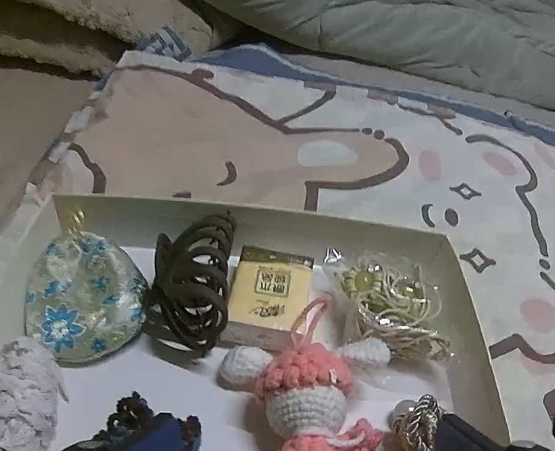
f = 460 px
**Distance from the spot at pixel [191, 21] to the spot at pixel [187, 97]?
A) 21.2 centimeters
B) 42.2 centimeters**
A

**Depth check: is the spot at pixel [191, 21] in front of the spot at pixel [73, 390] from the camera's point of view?
A) No
B) Yes**
A

**Where along the depth axis is the spot at pixel [12, 248], counting from the camera?
A) 78.4 centimeters
B) 123.4 centimeters
C) 31.6 centimeters
D) 49.8 centimeters**
C

**Estimate, in the real 3D scene, the distance from the spot at pixel [73, 390] to the spot at pixel [544, 147].
A) 31.9 centimeters
B) 62.9 centimeters**
B

**Along the viewing direction, how far away is the spot at pixel [544, 147]?
A) 56.2 centimeters
B) 31.0 centimeters**
A

**Could you work out the distance between the spot at pixel [226, 340] and the spot at pixel [45, 8]?
A) 32.2 centimeters
B) 56.8 centimeters**
B

**what depth is the spot at pixel [226, 340] at
A) 44.8 centimeters
B) 29.3 centimeters**
B

